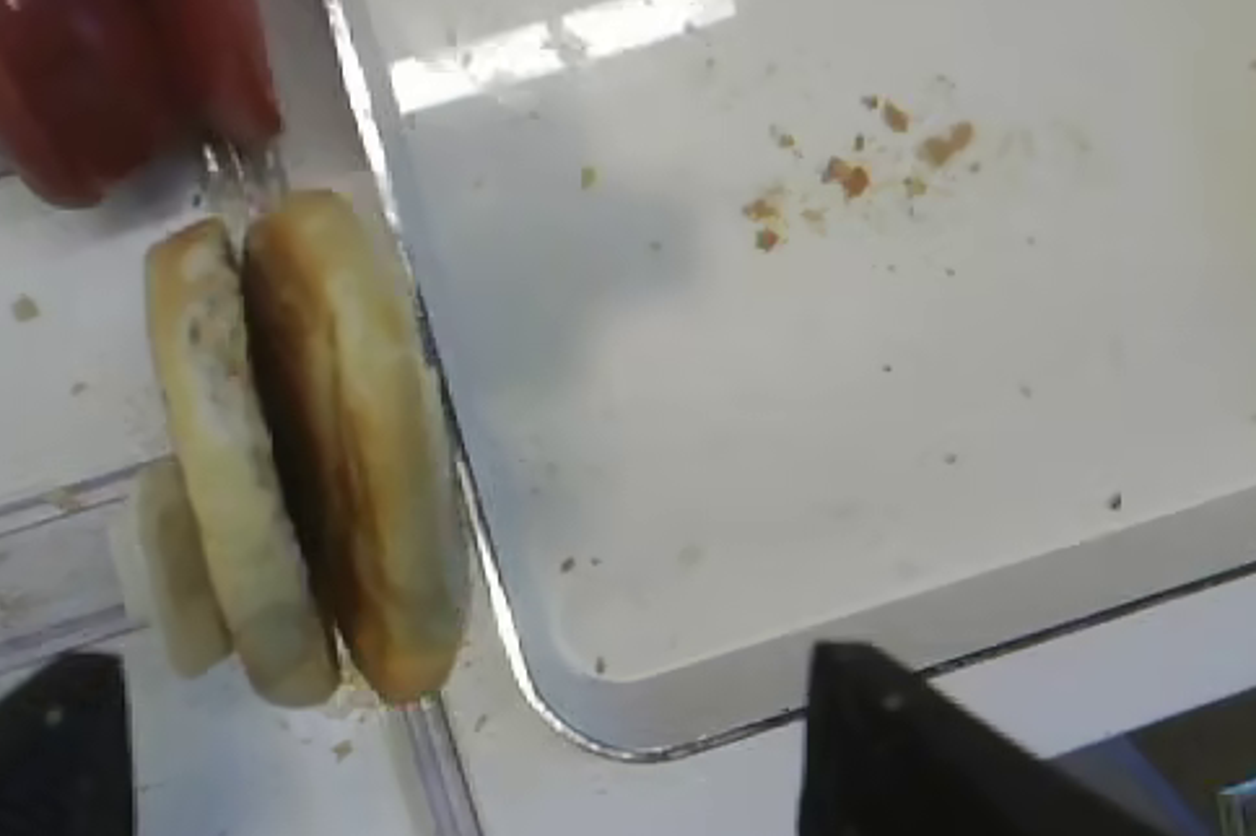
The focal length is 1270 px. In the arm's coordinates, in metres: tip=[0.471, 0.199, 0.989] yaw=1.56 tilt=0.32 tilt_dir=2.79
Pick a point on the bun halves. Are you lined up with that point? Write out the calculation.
Bun halves: pixel (317, 479)
Spot straight below the gripper: (413, 596)
Offset right in the picture: about -0.014 m
Offset up in the picture: about 0.015 m
Picture right, in the arm's axes = (cos(yaw), sin(yaw)) = (cos(1.56), sin(1.56)) = (0.011, 1.000)
Picture up, in the arm's axes = (-sin(yaw), cos(yaw)) = (-1.000, 0.011)
Move = offset right * picture right + offset up * picture up = -0.014 * (0.011, 1.000) + 0.015 * (-1.000, 0.011) = (-0.015, -0.014) m
New position = tip + move = (0.471, 0.199) + (-0.015, -0.014) = (0.456, 0.185) m
Distance to move = sqrt((-0.015)^2 + (-0.014)^2) = 0.021 m
Lined up (within 0.02 m)? 0.021 >= 0.02, so no
